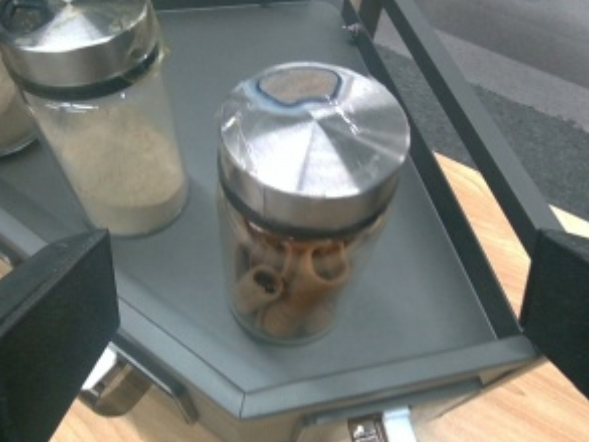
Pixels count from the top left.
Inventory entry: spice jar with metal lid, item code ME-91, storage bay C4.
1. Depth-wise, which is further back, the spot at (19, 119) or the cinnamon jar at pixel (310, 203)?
the spot at (19, 119)
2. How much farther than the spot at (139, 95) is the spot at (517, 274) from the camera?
approx. 0.207 m
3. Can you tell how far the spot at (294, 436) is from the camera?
approx. 0.210 m
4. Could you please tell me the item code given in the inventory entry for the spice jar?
The code is ME-91.
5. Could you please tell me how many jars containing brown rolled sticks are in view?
There is one jar containing brown rolled sticks.
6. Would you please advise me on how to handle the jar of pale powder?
Please grip it gently but securely around its clear body and keep it upright so that it doesn't drop or spill.
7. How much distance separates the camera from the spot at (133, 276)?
approx. 0.203 m
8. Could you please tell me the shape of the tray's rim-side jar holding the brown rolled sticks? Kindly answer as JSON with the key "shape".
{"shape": "cylindrical"}
